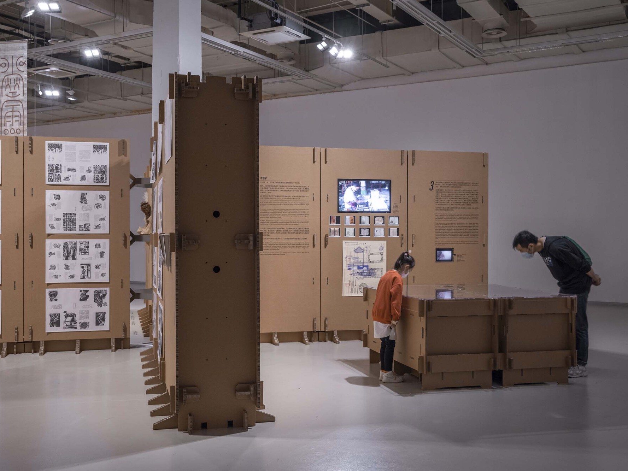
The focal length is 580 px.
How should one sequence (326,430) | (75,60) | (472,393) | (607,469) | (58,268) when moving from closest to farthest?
(607,469)
(326,430)
(472,393)
(58,268)
(75,60)

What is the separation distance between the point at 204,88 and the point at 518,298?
3584mm

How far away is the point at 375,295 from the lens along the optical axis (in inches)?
253

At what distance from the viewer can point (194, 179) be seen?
14.9 ft

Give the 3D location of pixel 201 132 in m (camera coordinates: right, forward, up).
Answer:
(-0.88, 4.55, 0.81)

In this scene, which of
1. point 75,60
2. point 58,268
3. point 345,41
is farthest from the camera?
point 75,60

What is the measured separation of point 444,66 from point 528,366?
809 centimetres

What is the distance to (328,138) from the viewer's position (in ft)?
44.8

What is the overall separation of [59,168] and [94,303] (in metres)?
1.84

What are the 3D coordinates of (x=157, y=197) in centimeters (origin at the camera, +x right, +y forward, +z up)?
(-168, 621, 41)

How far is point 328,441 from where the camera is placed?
4.23 m

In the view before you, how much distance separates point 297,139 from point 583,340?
9.07 meters

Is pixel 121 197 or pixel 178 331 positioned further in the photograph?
pixel 121 197

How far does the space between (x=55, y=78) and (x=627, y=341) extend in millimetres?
13985

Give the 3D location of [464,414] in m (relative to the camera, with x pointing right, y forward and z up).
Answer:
(1.26, 4.91, -1.51)

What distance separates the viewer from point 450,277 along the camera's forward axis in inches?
346

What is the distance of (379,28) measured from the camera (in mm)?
11813

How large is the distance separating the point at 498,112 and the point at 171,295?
9482 mm

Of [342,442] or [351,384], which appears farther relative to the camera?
[351,384]

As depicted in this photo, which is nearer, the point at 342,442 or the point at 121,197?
the point at 342,442

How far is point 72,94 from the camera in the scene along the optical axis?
14.6 metres

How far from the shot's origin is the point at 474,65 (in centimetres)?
1218

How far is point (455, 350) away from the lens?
5674 mm
